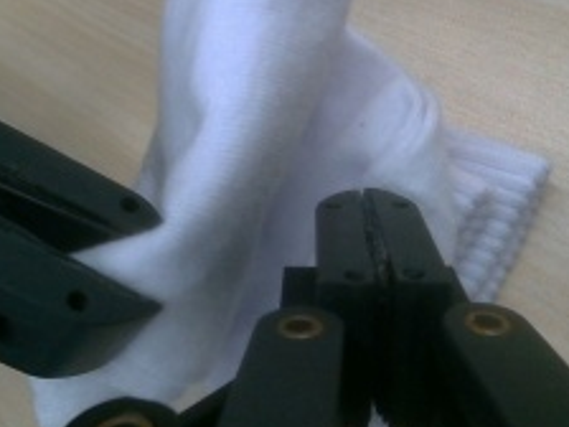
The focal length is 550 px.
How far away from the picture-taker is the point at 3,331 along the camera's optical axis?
0.076 metres

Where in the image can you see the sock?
[283, 148]

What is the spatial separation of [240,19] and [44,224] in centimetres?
4.3

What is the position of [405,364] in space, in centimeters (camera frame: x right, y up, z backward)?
(1.5, -1.9, -7.0)

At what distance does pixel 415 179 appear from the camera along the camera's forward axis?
0.309ft

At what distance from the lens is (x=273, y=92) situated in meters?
0.085

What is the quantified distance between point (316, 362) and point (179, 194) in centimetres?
3.7

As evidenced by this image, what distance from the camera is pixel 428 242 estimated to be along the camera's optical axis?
76 millimetres

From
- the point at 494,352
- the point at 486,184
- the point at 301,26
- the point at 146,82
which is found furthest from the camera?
the point at 146,82

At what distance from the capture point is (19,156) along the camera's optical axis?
3.26 inches

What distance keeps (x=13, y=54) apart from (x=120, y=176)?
7.6 cm

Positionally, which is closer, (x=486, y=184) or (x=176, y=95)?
(x=176, y=95)

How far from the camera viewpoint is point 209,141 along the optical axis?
84 millimetres

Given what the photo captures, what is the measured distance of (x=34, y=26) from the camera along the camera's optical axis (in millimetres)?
205

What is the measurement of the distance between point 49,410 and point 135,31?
0.125 meters

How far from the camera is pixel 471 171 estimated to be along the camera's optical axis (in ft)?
0.405

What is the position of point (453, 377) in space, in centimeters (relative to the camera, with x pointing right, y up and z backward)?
(1.9, -1.9, -6.2)

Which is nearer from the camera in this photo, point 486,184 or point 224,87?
point 224,87
